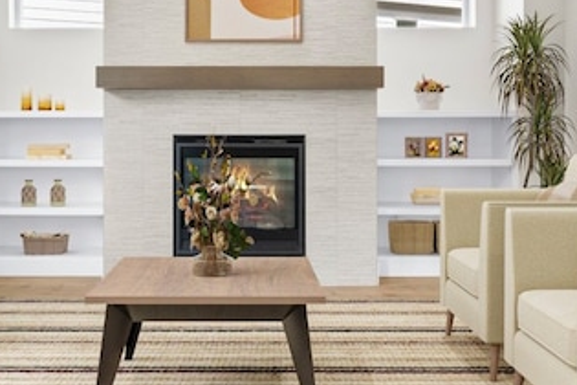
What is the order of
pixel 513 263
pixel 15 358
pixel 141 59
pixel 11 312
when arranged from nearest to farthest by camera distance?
pixel 513 263, pixel 15 358, pixel 11 312, pixel 141 59

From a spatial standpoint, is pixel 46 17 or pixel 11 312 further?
pixel 46 17

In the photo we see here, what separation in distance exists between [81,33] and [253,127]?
1662mm

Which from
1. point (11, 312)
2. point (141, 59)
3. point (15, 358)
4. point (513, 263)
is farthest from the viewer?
point (141, 59)

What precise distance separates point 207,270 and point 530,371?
1.22 m

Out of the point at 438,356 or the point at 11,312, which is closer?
the point at 438,356

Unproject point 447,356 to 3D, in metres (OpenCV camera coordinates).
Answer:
(0.68, 0.70, 3.74)

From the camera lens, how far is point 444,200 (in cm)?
404

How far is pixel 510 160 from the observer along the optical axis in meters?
5.93

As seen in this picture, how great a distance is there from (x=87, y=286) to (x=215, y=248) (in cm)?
229

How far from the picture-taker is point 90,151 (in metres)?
6.14

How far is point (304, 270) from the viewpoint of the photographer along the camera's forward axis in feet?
11.1

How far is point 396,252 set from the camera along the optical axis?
595 cm

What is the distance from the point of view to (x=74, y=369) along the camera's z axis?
3.45m

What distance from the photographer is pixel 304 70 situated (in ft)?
17.3

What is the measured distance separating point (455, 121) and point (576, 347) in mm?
3845

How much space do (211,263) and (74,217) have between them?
3049mm

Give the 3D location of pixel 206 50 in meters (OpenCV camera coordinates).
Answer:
(-0.53, -0.92, 5.38)

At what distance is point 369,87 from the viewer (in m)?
5.32

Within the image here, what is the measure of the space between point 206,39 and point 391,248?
196cm

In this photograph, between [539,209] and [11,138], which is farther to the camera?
[11,138]

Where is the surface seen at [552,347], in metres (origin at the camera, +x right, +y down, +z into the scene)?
(0.80, 0.47, 2.65)

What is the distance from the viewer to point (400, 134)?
6.23 m
